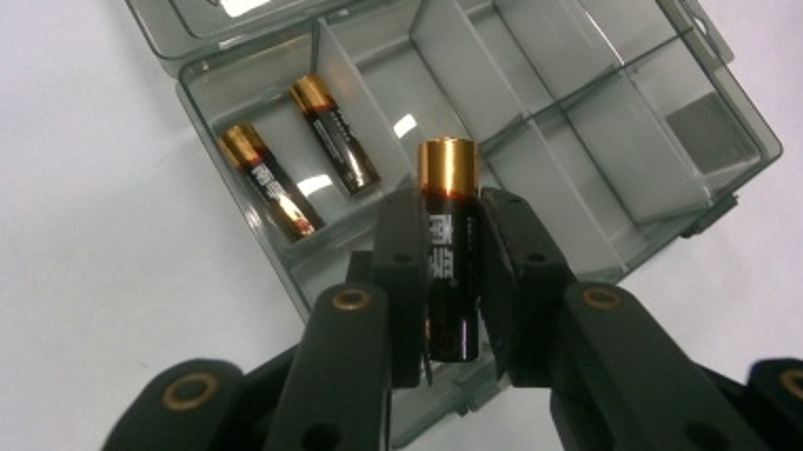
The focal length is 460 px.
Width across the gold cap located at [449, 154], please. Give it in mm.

12

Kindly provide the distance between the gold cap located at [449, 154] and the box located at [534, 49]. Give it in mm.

141

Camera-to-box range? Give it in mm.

209

